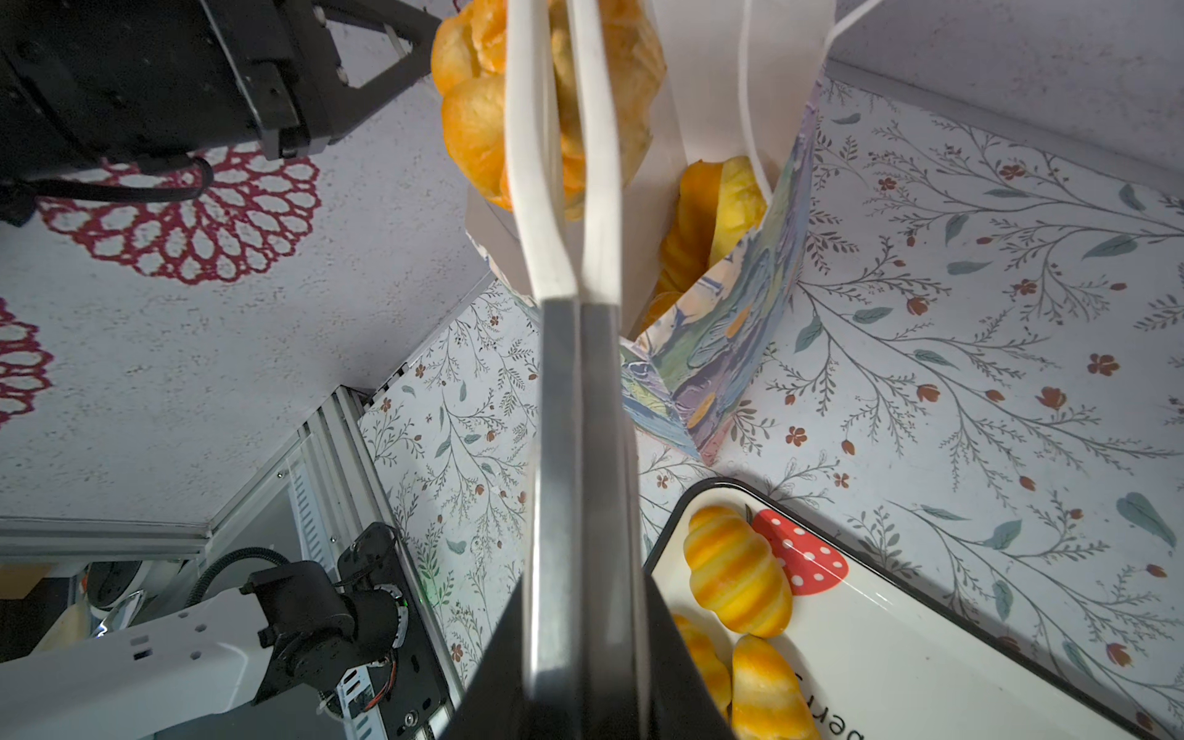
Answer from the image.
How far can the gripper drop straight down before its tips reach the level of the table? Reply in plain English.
I'd estimate 30.2 cm.
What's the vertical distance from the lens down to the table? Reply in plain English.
It's 40.1 cm up.
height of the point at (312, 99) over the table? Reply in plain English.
It's 33.2 cm up.
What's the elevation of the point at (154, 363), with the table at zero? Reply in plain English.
Its height is 18.8 cm.
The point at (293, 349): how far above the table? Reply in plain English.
Its height is 8.7 cm.
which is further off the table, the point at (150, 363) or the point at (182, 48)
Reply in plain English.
The point at (182, 48) is higher.
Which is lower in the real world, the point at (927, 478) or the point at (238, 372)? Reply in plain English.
It's the point at (927, 478).
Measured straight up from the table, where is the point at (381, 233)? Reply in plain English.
Its height is 10.9 cm.
